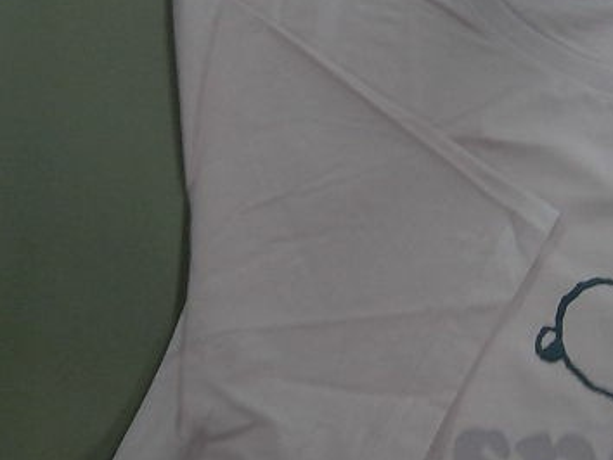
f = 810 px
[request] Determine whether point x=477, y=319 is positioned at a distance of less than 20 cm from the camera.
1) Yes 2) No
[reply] 2) No
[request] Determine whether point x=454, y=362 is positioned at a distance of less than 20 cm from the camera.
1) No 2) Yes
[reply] 1) No
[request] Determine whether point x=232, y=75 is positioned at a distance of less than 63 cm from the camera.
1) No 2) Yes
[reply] 2) Yes
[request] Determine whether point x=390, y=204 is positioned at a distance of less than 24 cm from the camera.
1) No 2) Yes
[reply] 1) No
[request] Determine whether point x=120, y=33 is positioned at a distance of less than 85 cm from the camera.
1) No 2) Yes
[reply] 2) Yes
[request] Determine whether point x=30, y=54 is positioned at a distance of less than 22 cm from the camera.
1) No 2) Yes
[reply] 1) No
